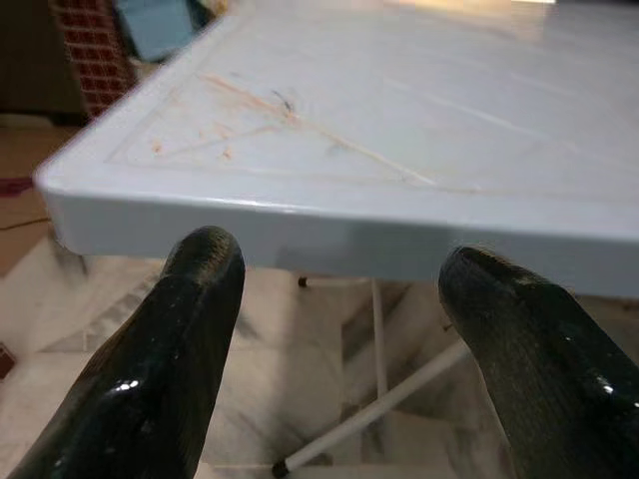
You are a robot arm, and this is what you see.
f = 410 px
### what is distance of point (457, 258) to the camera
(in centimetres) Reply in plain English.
Roughly 10.0 centimeters.

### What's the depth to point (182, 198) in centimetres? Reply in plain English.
I'd estimate 20.0 centimeters.

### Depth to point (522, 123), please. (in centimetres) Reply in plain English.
I'd say 27.7 centimeters.

